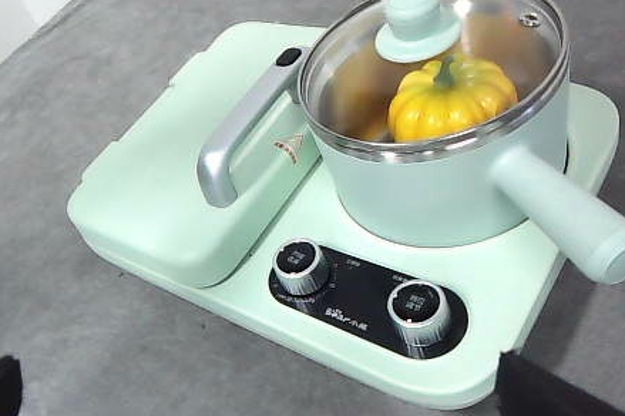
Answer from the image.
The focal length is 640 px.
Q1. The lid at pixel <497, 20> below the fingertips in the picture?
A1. no

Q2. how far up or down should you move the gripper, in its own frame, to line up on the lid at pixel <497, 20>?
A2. 0.044 metres up

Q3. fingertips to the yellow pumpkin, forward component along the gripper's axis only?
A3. ~0.307 metres

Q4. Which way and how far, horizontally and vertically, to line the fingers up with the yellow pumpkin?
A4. 0.129 metres to the right; 0.001 metres up

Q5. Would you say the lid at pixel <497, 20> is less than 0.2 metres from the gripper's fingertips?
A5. no

